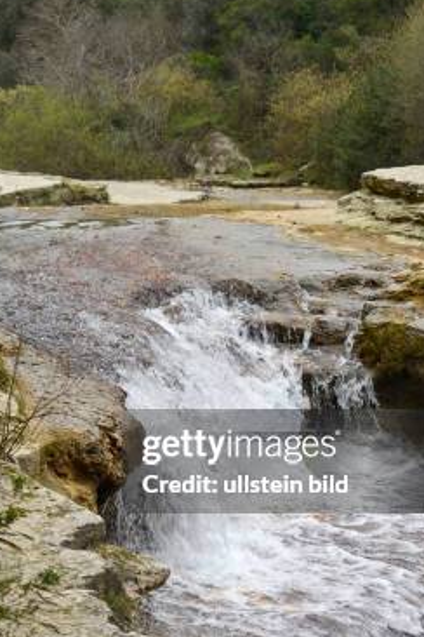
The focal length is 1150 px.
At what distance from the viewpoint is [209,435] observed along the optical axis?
7.87 m

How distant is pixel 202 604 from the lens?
552cm

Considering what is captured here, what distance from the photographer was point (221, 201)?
1554cm

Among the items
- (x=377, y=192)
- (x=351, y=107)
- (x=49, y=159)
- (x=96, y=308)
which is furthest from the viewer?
(x=49, y=159)

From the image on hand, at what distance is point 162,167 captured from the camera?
22882 millimetres

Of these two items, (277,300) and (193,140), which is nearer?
(277,300)

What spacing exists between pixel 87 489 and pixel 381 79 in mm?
13213

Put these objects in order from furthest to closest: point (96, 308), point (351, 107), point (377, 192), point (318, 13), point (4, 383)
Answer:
1. point (318, 13)
2. point (351, 107)
3. point (377, 192)
4. point (96, 308)
5. point (4, 383)

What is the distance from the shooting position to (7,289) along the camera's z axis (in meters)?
9.26

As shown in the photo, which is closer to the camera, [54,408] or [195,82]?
[54,408]

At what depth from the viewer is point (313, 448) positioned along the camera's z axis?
859 cm

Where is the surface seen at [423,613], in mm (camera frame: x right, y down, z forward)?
(1018, 1419, 5616)

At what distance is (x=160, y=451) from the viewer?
7.28m

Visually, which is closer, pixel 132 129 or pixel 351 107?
pixel 351 107

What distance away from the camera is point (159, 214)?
13200 millimetres

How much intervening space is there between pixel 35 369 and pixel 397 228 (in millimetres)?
5624

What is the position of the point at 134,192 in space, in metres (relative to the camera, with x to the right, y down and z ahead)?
(-1.17, -1.90, 17.33)

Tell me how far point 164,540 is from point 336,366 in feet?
9.40

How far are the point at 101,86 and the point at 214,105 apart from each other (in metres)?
2.81

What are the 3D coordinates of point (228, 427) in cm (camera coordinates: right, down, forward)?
(12, 76, 810)

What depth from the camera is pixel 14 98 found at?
25.3 meters

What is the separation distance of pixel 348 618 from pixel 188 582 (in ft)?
2.95

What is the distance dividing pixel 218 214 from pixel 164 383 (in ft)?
17.9
